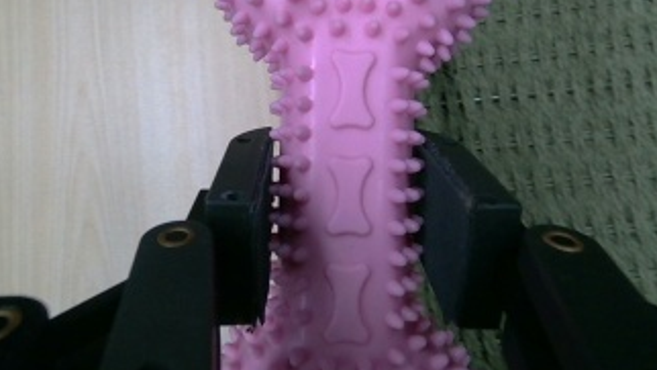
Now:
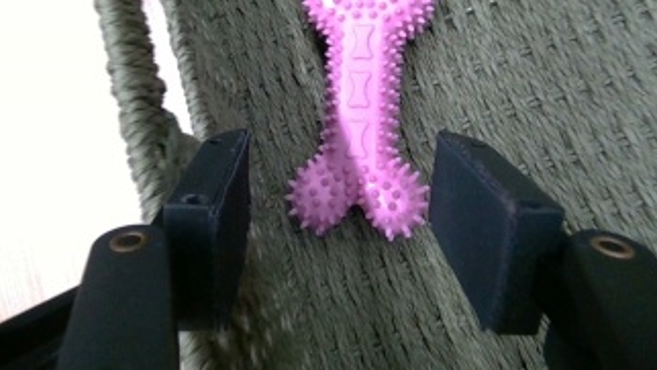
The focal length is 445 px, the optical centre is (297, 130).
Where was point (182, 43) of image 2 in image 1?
hidden
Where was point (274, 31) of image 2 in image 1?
hidden
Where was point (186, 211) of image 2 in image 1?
on the gripper
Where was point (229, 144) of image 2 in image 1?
on the gripper
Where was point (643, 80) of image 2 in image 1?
out of view
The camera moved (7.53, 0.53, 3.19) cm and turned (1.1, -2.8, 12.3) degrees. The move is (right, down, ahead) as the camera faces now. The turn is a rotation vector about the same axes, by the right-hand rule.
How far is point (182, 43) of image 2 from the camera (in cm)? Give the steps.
Match in image 1: hidden, so can't triangulate
Depth ≈ 15.5 cm
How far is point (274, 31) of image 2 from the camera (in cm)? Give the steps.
Match in image 1: hidden, so can't triangulate
Depth ≈ 22.4 cm
